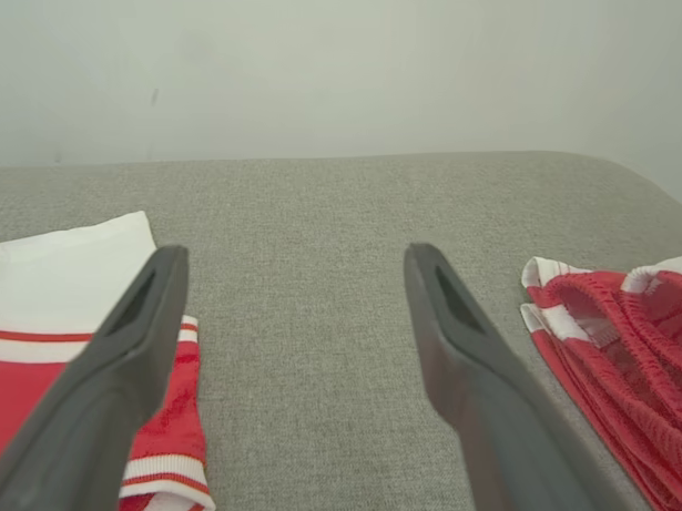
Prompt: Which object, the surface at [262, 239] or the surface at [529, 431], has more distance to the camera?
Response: the surface at [262, 239]

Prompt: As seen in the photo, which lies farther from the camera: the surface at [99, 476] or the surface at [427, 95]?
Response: the surface at [427, 95]

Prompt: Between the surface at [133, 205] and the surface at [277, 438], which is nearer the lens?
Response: the surface at [277, 438]

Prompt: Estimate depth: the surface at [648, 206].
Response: 40.5cm

